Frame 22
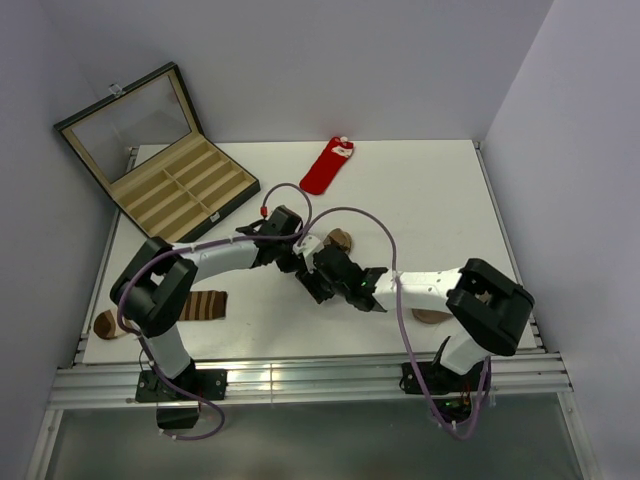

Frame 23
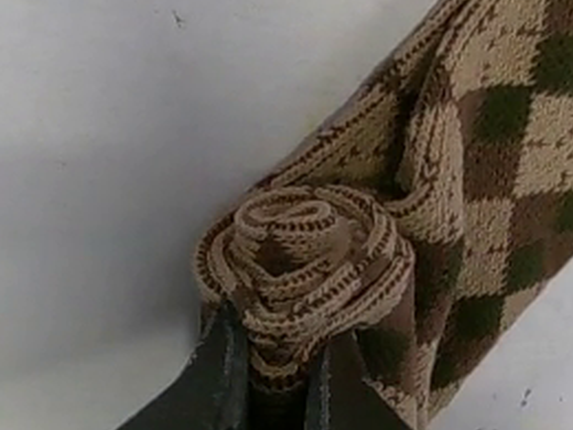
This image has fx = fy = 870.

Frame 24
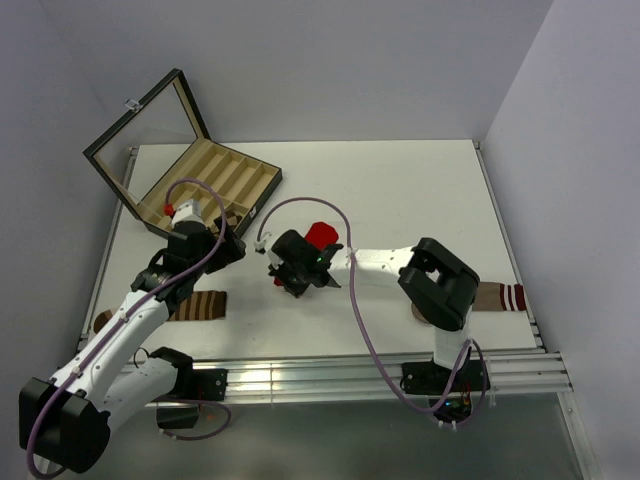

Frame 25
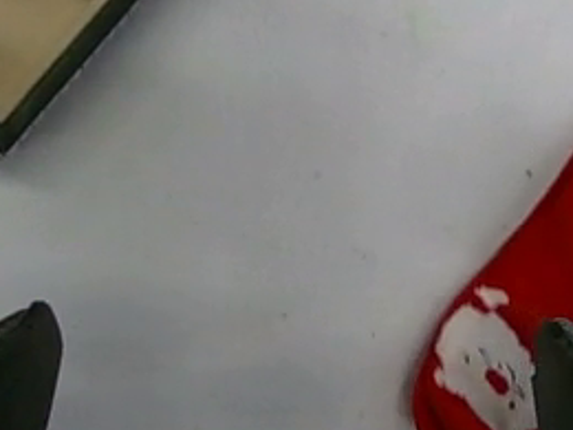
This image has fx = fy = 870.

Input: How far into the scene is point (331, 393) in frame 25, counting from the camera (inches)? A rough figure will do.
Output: Around 12 inches.
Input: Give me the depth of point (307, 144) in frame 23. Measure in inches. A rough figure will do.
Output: Depth: 6 inches.
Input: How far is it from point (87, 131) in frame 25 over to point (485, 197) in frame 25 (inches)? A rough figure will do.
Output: approx 6 inches
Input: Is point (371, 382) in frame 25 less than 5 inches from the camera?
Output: no
